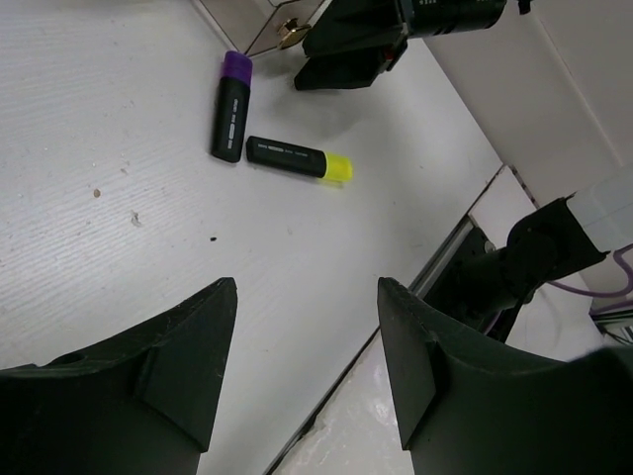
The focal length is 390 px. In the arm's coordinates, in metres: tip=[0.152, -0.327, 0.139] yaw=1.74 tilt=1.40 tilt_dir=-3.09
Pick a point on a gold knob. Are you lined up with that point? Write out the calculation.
Gold knob: pixel (291, 34)
Spot straight below the gripper: (191, 346)
Gap right in the image ≈ 0.033 m
Gap up in the image ≈ 0.276 m
Image right, in the arm's axes = (cos(yaw), sin(yaw)) = (cos(1.74), sin(1.74)) = (-0.168, 0.986)
Image up, in the arm's axes = (-sin(yaw), cos(yaw)) = (-0.986, -0.168)
Move = gap right × image right + gap up × image up = 0.033 × (-0.168, 0.986) + 0.276 × (-0.986, -0.168) = (-0.278, -0.014) m
New position = tip + move = (0.152, -0.327) + (-0.278, -0.014) = (-0.126, -0.341) m
Distance to move = √((-0.278)² + (-0.014)²) = 0.278 m
Lined up (within 0.02 m)? 0.278 ≥ 0.02, so no
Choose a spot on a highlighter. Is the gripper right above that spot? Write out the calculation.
Highlighter: pixel (289, 157)
Spot straight below the gripper: (191, 346)
Gap right in the image ≈ 0.056 m
Gap up in the image ≈ 0.165 m
Image right, in the arm's axes = (cos(yaw), sin(yaw)) = (cos(1.74), sin(1.74)) = (-0.168, 0.986)
Image up, in the arm's axes = (-sin(yaw), cos(yaw)) = (-0.986, -0.168)
Move = gap right × image right + gap up × image up = 0.056 × (-0.168, 0.986) + 0.165 × (-0.986, -0.168) = (-0.172, 0.027) m
New position = tip + move = (0.152, -0.327) + (-0.172, 0.027) = (-0.020, -0.300) m
Distance to move = √((-0.172)² + 0.027²) = 0.174 m
Lined up (within 0.02 m)? 0.174 ≥ 0.02, so no
